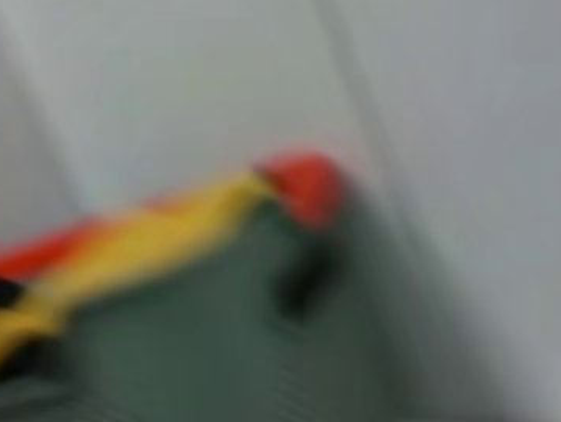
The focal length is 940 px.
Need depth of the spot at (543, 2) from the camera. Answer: Approximately 55.1 cm.
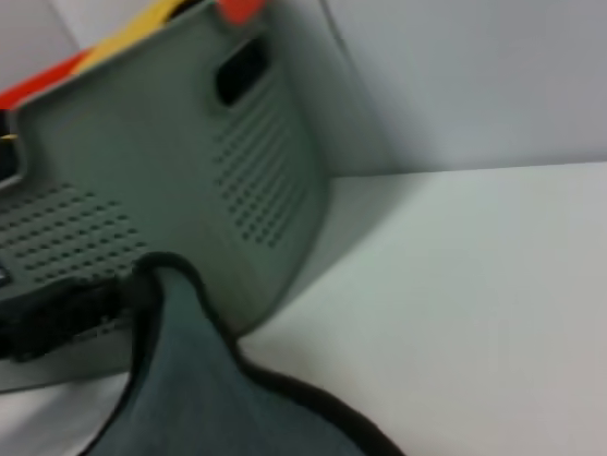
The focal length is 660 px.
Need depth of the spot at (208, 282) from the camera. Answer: Approximately 44.0 cm.
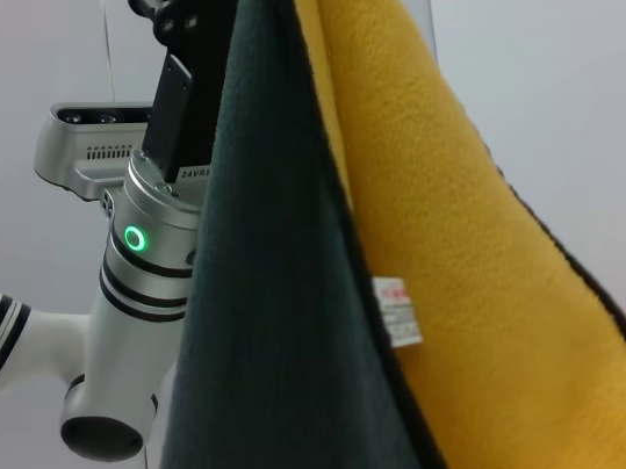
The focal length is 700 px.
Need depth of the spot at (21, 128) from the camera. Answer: Approximately 70.8 cm.
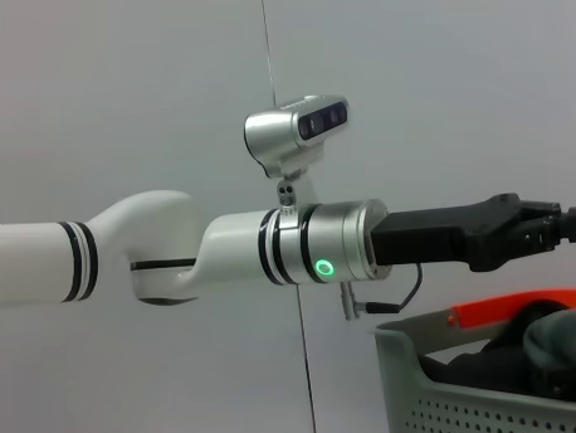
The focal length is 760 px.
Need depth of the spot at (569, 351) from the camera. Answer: Approximately 51.7 cm.
